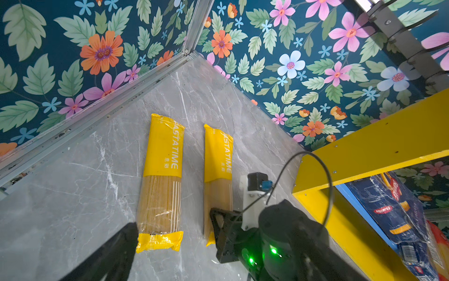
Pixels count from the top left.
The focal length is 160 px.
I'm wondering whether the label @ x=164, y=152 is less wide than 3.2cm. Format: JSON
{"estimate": false}
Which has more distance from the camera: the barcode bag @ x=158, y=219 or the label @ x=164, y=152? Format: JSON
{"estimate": "label"}
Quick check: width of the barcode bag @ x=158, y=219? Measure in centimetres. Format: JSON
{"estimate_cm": 7.6}
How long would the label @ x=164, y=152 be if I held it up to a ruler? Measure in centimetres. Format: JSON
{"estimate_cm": 13.9}
